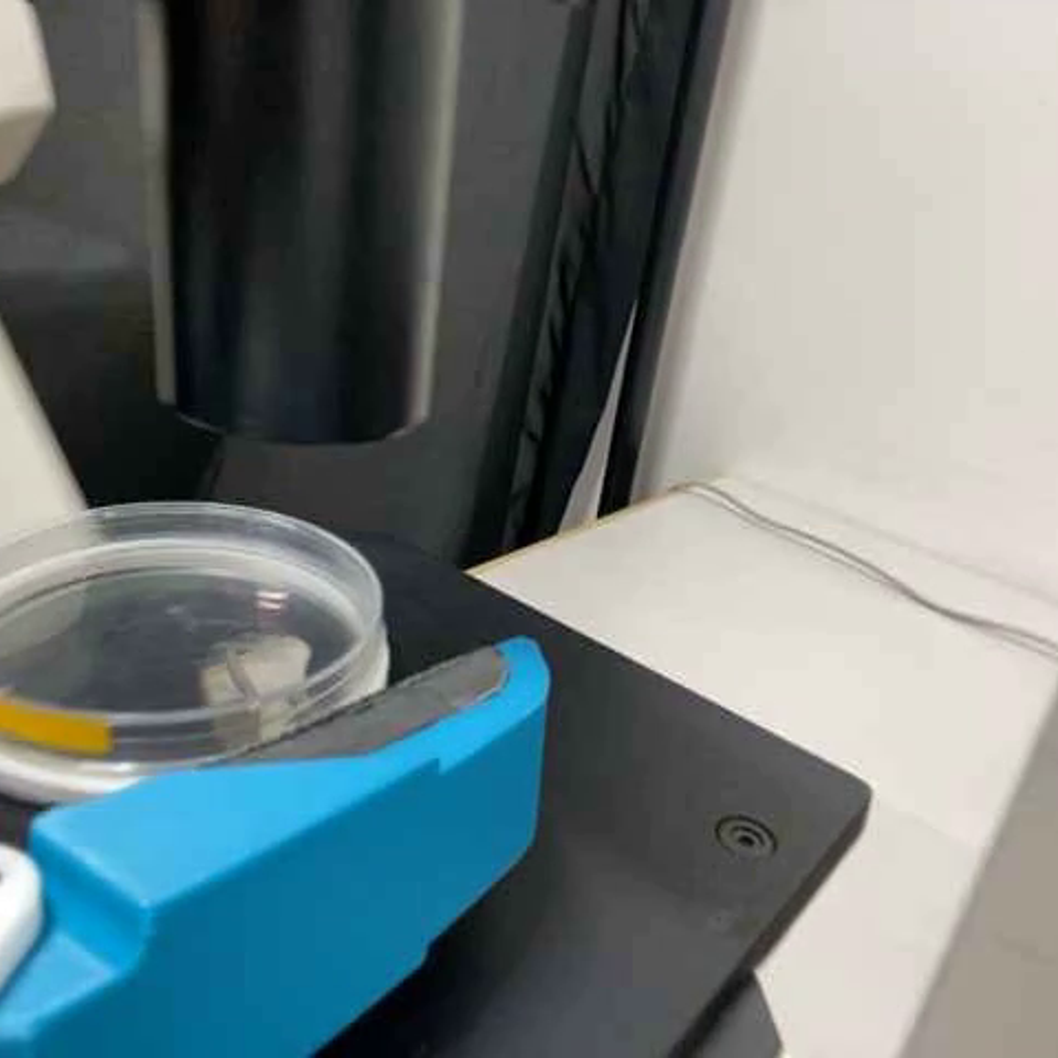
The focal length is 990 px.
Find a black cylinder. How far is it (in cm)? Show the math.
Pixel: (303, 142)
Edges: (166, 221), (444, 221)
Size in the image = 444 - 166 = 278 px
Real size ~ 4.2 cm
Depth = focal length * real size / size in the image = 990 * 4.2 / 278 = 15.0 cm
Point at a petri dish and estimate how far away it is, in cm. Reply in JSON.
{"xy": [137, 640], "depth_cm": 21.8}
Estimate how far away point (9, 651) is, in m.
0.20
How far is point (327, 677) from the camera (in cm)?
20.7
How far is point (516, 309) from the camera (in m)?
0.93
